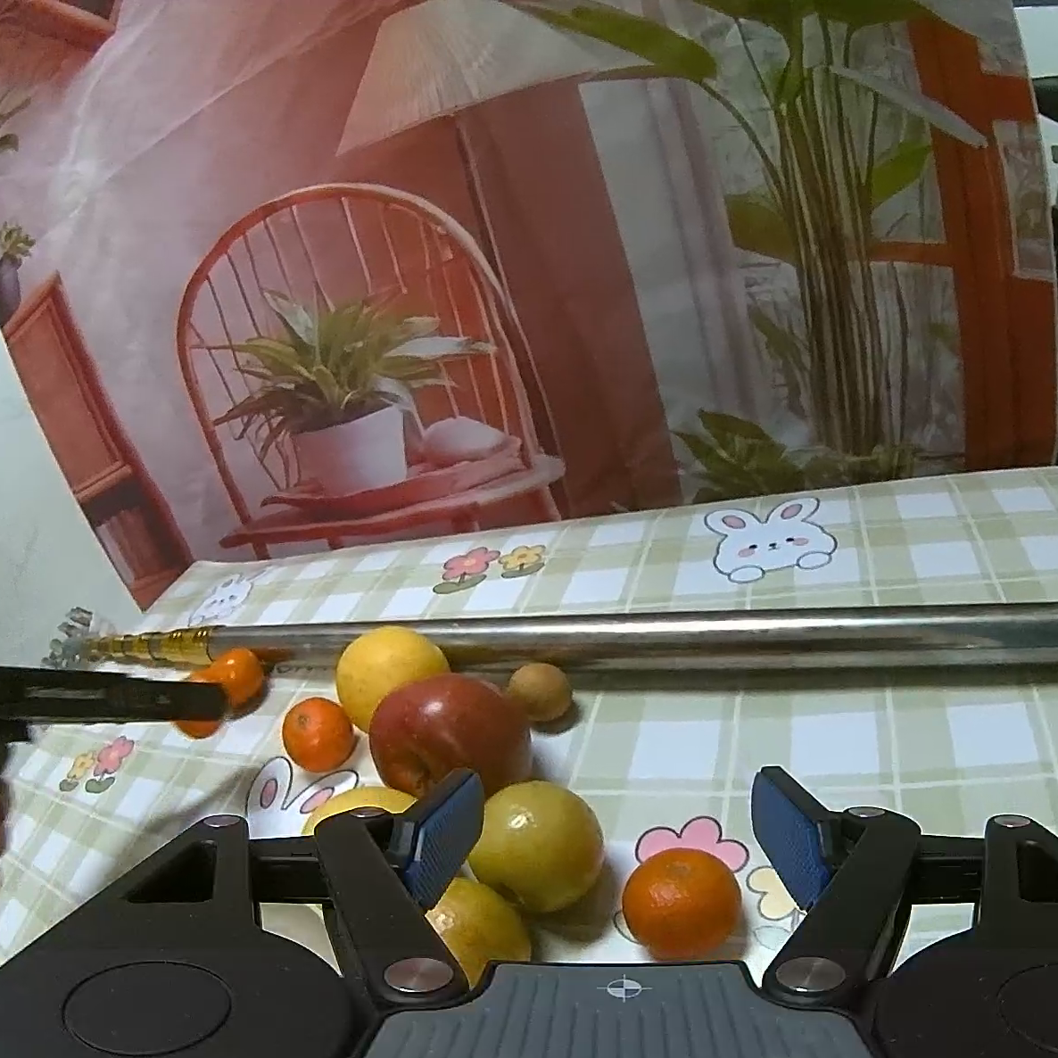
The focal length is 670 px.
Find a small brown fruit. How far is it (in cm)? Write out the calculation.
Position in the image: (540, 690)
Endpoints: (521, 667), (564, 716)
Size in pixels = √((564 − 521)² + (716 − 667)²) = 65 px
True size ≈ 2.9 cm
Distance from the camera = focal length × true size / size in pixels = 670 × 2.9 / 65 = 29.9 cm
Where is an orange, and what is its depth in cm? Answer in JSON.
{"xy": [680, 898], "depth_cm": 18.6}
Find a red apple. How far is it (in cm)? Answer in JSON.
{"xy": [449, 731], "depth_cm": 23.6}
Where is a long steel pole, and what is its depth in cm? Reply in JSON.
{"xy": [826, 628], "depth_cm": 26.6}
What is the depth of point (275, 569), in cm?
53.5
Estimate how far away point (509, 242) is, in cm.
50.2
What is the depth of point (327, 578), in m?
0.48
